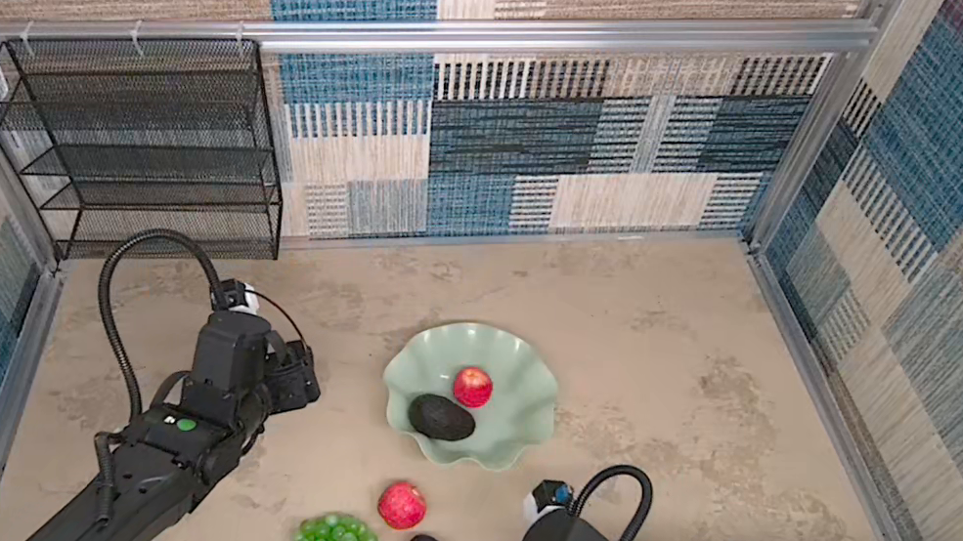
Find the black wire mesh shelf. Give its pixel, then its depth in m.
(123, 147), 1.121 m
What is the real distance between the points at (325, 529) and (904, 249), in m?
0.806
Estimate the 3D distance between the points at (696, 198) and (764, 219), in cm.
11.8
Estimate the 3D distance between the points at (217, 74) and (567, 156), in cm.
54.4
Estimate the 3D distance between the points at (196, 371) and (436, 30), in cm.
59.1
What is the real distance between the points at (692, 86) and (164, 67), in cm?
74.6
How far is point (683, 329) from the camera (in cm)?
112.1
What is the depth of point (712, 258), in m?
1.219
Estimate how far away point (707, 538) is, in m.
0.911
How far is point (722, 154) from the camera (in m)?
1.160
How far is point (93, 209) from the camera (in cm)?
119.2
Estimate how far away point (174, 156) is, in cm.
114.1
